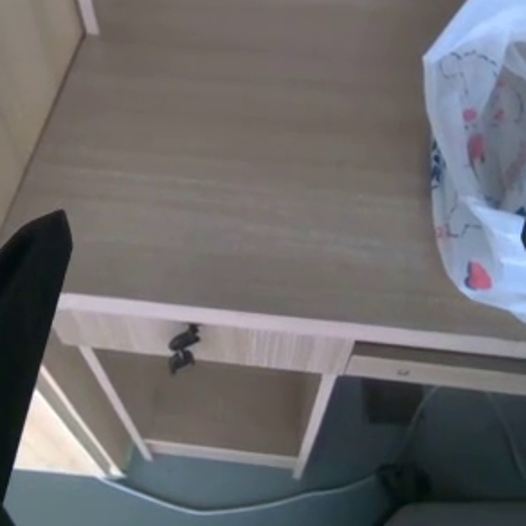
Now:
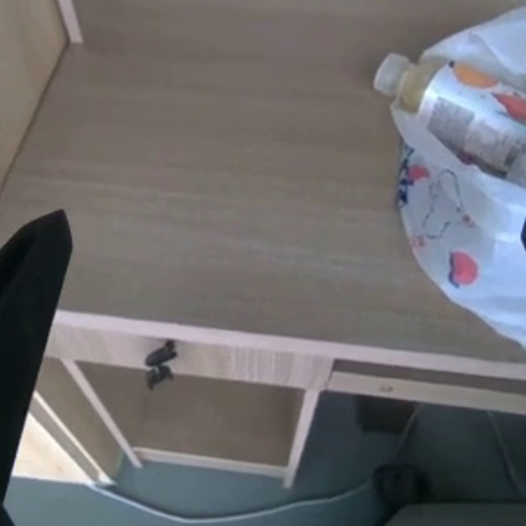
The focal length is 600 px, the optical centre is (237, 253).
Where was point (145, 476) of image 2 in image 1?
[155, 469]
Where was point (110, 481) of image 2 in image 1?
[121, 474]
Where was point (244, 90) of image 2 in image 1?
[260, 81]
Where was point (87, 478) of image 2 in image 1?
[99, 471]
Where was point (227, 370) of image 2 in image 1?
[247, 355]
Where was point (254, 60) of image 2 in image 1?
[269, 51]
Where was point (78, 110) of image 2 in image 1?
[97, 100]
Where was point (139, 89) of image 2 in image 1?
[156, 79]
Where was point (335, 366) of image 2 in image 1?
[355, 349]
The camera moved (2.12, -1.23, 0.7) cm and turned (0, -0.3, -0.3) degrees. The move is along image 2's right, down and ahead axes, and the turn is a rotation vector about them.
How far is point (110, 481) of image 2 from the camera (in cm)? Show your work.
Match in image 1: (121, 474)
Lens distortion: small
With the camera's turn undone = (121, 474) rotated by (0, 0.3, 0.3) degrees = (123, 473)
Parallax in x = 123 - 110 = 13 px
Pixels from centre = 123 - 237 = -114 px
Depth = (focal length * move right - pixels from centre * move ahead) / parallax = (600 * 2.12 - (-114) * 0.7) / 13 = (1272 - (-79.8)) / 13 = 1351.8 / 13 = 104.0 cm
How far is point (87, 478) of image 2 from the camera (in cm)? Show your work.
Match in image 1: (99, 471)
Lens distortion: small
With the camera's turn undone = (99, 471) rotated by (0, 0.3, 0.3) degrees = (101, 470)
Parallax in x = 101 - 87 = 14 px
Pixels from centre = 101 - 237 = -136 px
Depth = (focal length * move right - pixels from centre * move ahead) / parallax = (600 * 2.12 - (-136) * 0.7) / 14 = (1272 - (-95.2)) / 14 = 1367.2 / 14 = 97.7 cm
